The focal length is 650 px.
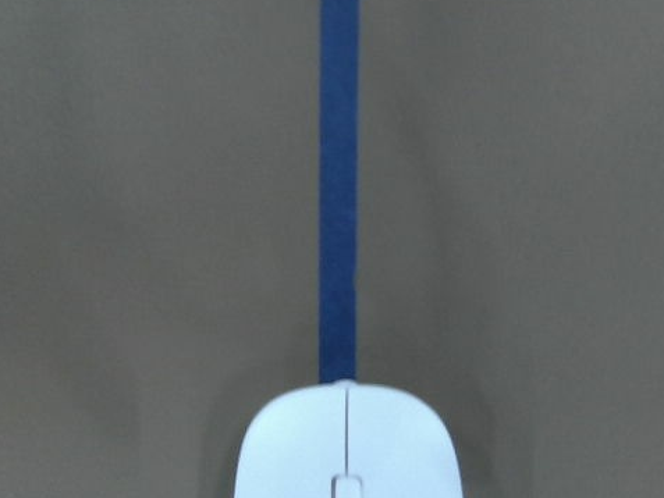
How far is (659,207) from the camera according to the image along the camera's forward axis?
16.9 centimetres

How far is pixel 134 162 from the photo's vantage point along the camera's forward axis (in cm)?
17.9

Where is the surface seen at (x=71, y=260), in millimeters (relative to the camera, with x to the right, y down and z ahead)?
(-73, 3, 183)

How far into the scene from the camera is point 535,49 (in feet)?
0.550

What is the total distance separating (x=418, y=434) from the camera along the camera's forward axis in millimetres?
162

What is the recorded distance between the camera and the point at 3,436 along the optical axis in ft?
0.625

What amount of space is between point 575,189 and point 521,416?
6.4 centimetres

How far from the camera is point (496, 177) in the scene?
0.562 feet

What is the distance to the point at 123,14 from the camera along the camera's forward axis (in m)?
0.175

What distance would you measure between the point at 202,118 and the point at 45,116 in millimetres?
44

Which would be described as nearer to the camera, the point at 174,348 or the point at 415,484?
the point at 415,484

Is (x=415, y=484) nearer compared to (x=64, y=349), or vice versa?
(x=415, y=484)

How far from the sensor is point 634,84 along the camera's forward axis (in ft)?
0.546

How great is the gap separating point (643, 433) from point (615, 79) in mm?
96

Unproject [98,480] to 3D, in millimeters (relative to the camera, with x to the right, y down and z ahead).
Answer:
(-68, 67, 189)

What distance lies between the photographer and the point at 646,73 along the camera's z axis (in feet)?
0.544

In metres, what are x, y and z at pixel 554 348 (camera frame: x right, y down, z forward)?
(0.061, 0.027, 0.175)

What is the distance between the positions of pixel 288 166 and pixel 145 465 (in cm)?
9.5

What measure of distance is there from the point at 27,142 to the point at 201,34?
0.187ft

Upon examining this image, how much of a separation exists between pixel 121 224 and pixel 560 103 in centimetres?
12.3
